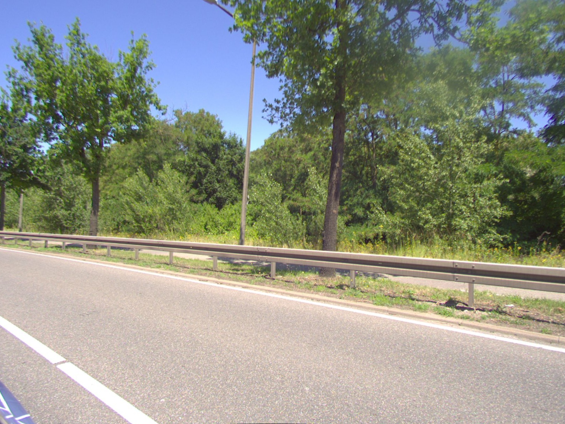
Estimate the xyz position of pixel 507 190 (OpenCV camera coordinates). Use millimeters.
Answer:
(10018, -907, 15935)

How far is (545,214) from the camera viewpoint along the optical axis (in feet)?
51.7

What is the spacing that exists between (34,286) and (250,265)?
5.45 metres

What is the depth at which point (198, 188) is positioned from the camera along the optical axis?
33.3 meters

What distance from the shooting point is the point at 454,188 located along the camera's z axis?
14129 millimetres

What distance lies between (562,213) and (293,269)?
14.8 meters

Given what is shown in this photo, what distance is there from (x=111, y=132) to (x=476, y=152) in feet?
49.5

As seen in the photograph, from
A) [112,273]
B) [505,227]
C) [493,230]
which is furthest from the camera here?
[505,227]

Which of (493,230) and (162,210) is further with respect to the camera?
(162,210)

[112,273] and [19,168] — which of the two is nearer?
[112,273]

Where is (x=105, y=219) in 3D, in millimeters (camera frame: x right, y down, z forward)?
(-15381, 631, 30218)

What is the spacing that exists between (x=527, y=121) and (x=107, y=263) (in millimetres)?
23843

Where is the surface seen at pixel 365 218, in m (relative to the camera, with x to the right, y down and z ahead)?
(4.67, 0.36, 20.10)

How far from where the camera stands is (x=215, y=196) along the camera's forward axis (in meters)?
31.9

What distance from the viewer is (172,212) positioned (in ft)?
89.5

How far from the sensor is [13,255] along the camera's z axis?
14.2 metres

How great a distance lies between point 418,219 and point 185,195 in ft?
60.2

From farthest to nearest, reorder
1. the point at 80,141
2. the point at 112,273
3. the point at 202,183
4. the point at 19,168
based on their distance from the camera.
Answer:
the point at 202,183, the point at 19,168, the point at 80,141, the point at 112,273

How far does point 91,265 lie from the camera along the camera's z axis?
10650mm

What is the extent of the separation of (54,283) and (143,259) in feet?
13.9

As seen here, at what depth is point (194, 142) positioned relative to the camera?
32552 mm

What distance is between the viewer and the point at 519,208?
1705 cm

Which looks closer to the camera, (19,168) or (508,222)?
(508,222)
